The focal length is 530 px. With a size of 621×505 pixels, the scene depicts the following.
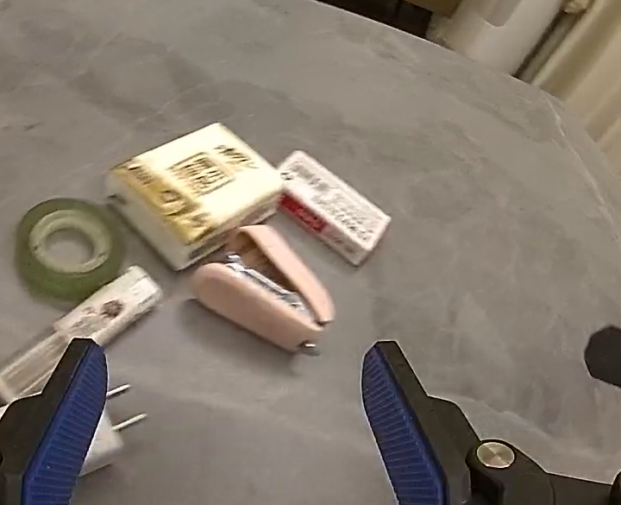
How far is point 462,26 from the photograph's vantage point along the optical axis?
5.661 ft

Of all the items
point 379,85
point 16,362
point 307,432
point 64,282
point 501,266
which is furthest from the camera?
point 379,85

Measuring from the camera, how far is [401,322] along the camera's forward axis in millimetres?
283

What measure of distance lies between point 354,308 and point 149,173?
12.3 cm

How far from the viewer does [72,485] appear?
0.280ft

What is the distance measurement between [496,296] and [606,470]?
0.474 ft

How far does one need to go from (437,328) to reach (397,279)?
0.120 feet

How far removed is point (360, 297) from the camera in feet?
0.921

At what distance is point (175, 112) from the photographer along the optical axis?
30.3 centimetres

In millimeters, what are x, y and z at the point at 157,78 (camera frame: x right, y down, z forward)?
(-96, -111, 316)

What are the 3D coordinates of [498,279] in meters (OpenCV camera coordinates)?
(0.130, 0.020, 0.351)

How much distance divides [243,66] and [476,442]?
1.103 feet

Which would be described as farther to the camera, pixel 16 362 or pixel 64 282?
pixel 64 282

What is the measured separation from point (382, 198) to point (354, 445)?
0.172 metres

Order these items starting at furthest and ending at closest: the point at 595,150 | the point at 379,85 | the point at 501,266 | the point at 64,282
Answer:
the point at 595,150 > the point at 379,85 > the point at 501,266 > the point at 64,282

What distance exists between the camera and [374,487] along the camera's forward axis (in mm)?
216

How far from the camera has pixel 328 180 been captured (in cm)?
30.2

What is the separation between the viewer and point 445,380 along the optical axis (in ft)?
0.891

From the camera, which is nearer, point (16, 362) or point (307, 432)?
point (16, 362)

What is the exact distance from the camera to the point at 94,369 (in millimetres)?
108

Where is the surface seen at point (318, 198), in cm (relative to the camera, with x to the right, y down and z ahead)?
(0.5, -2.9, 28.7)

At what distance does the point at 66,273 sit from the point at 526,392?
0.857 feet

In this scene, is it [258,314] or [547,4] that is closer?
[258,314]
